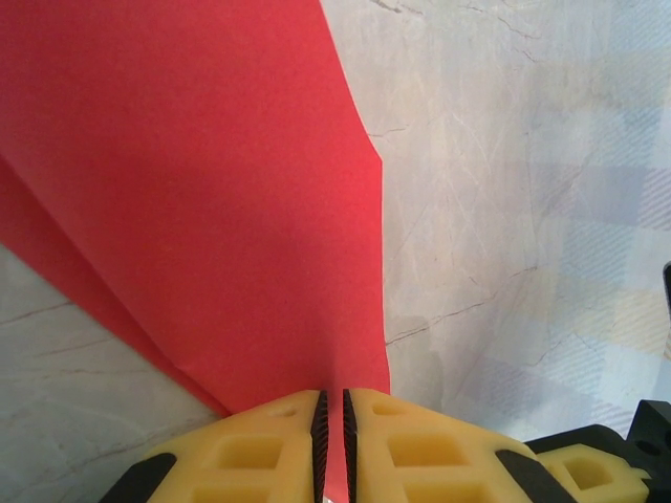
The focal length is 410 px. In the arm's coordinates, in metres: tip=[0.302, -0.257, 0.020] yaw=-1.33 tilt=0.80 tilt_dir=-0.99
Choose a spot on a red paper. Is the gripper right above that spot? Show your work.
Red paper: pixel (211, 189)
Spot straight below the gripper: (326, 404)
Gap right in the picture ≈ -0.026 m
Gap up in the picture ≈ 0.050 m
Picture right, in the arm's axes = (cos(yaw), sin(yaw)) = (cos(-1.33), sin(-1.33)) = (0.238, -0.971)
Picture up, in the arm's axes = (-sin(yaw), cos(yaw)) = (0.971, 0.238)
Move = gap right × picture right + gap up × picture up = -0.026 × (0.238, -0.971) + 0.050 × (0.971, 0.238) = (0.042, 0.037) m
New position = tip + move = (0.302, -0.257) + (0.042, 0.037) = (0.344, -0.220) m
Length of the move = √(0.042² + 0.037²) = 0.056 m
Lined up (within 0.02 m)? 0.056 ≥ 0.02, so no
